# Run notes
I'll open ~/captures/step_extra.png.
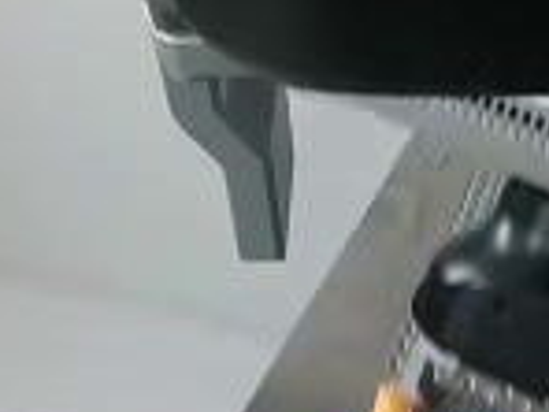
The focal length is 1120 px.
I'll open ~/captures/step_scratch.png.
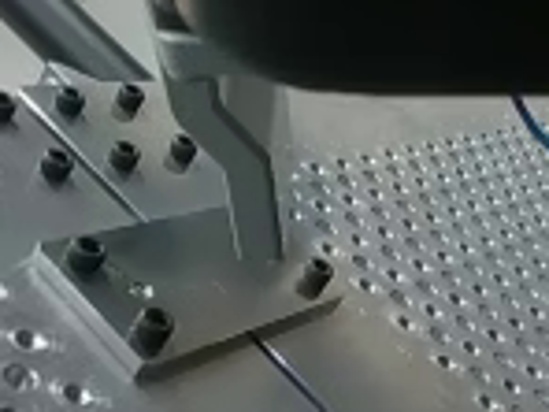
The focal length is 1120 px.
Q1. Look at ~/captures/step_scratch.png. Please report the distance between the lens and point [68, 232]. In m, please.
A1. About 0.34 m from the camera.

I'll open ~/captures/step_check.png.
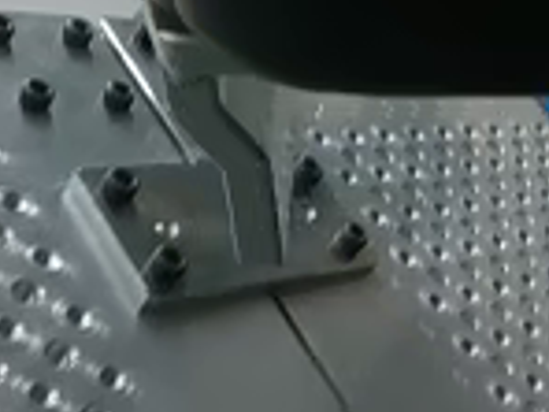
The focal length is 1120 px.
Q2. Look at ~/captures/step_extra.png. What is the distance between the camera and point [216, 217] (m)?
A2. Its depth is about 1.73 m.

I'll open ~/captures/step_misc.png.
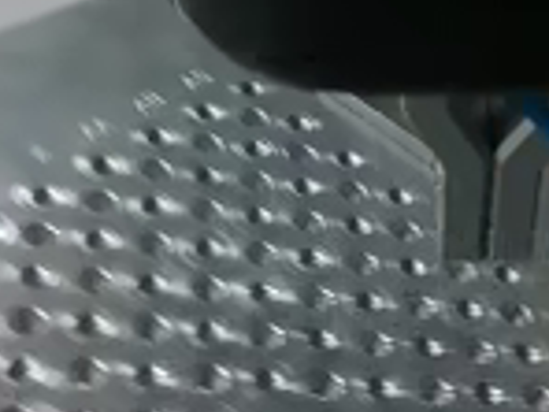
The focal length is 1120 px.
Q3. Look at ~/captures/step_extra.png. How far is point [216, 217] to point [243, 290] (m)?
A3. My estimate is 0.13 m.

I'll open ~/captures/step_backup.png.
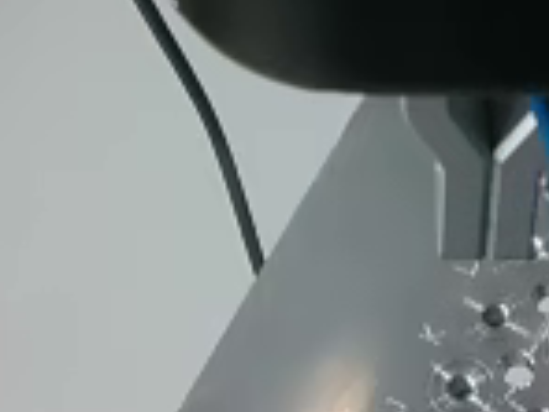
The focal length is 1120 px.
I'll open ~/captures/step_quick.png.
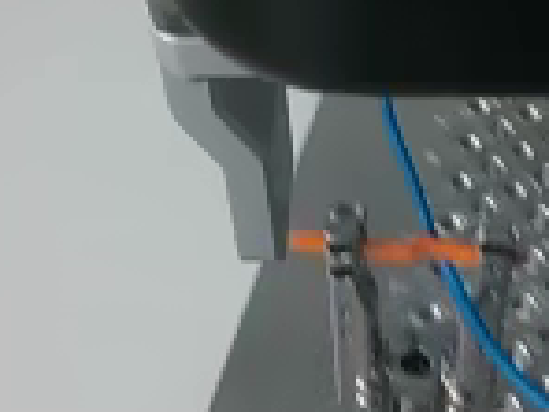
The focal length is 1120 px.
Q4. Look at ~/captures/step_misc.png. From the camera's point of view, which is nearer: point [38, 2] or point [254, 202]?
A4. Point [254, 202] is closest.

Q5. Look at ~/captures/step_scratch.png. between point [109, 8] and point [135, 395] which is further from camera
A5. Point [109, 8], it's more distant.

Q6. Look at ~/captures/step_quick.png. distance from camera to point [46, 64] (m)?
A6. Somewhere near 0.48 m.

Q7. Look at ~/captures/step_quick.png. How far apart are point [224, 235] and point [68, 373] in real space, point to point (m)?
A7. That's roughly 0.07 m.

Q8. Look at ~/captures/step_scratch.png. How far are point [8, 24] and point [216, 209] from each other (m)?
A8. Somewhere around 0.19 m.

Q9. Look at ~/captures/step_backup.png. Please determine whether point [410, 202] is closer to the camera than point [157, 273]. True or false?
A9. true

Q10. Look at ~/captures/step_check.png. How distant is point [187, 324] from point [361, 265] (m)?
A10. I'd say 0.08 m.

